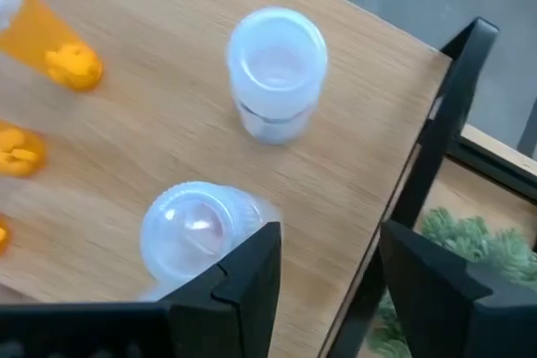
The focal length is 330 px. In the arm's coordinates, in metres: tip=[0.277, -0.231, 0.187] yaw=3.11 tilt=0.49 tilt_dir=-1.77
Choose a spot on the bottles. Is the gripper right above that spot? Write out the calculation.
Bottles: at (277, 70)
Going straight down, the gripper lands at: (318, 229)
Gap right in the image ~ -0.021 m
Gap up in the image ~ 0.054 m
Image right, in the arm's axes = (cos(yaw), sin(yaw)) = (cos(3.11), sin(3.11)) = (-1.000, 0.032)
Image up, in the arm's axes = (-sin(yaw), cos(yaw)) = (-0.032, -1.000)
Move = gap right * image right + gap up * image up = -0.021 * (-1.000, 0.032) + 0.054 * (-0.032, -1.000) = (0.019, -0.055) m
Goal = tip + move = (0.277, -0.231) + (0.019, -0.055) = (0.296, -0.286) m
Length of the move = sqrt(0.019**2 + (-0.055)**2) = 0.058 m
Lined up (within 0.02 m)? 0.058 >= 0.02, so no
